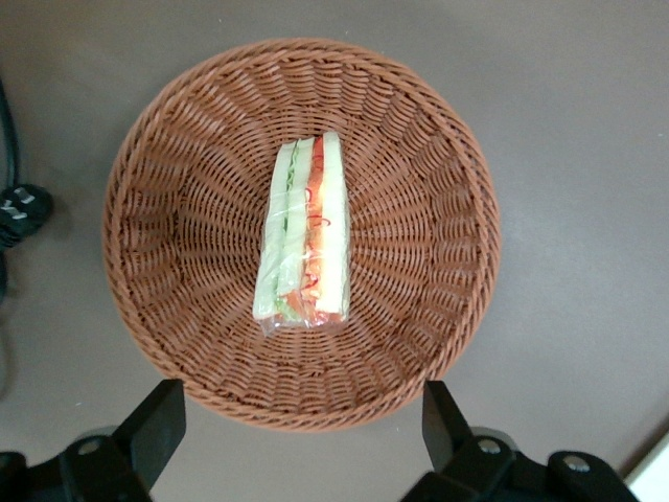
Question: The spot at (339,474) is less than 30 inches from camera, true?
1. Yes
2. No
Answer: 1

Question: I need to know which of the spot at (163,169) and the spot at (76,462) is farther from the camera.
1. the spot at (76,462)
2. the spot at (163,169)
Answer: 2

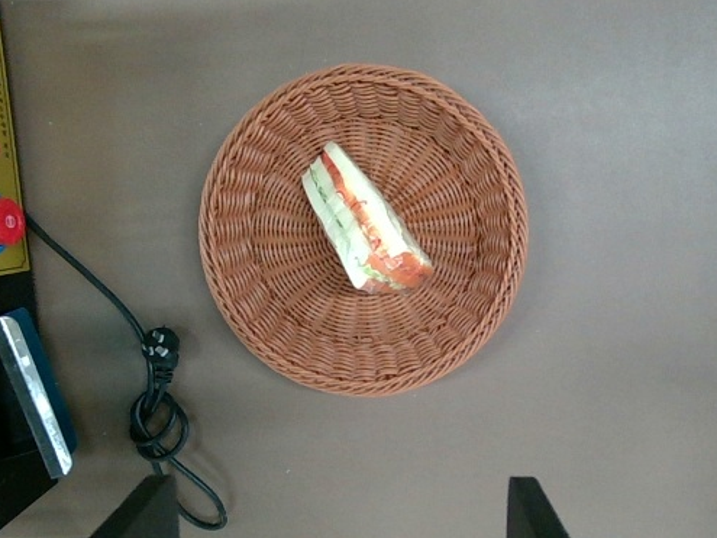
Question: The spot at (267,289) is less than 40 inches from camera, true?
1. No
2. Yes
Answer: 2

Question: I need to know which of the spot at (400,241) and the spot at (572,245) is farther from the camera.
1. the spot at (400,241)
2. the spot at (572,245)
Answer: 2

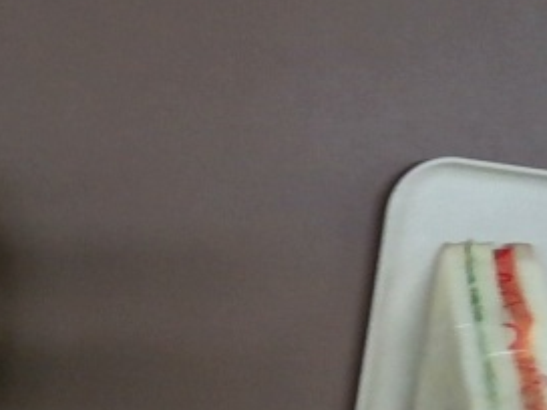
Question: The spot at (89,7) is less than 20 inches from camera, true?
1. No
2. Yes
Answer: 2

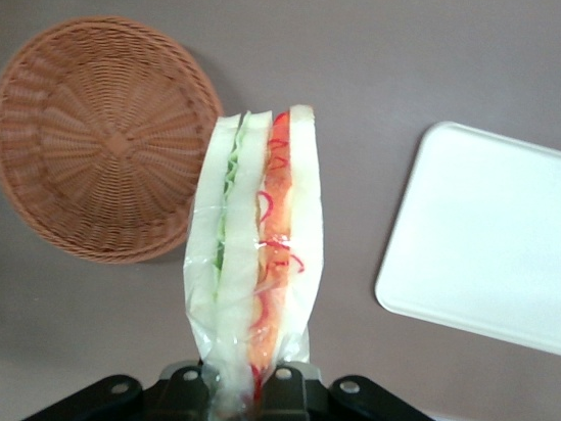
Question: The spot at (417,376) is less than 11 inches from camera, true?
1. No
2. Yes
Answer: 1

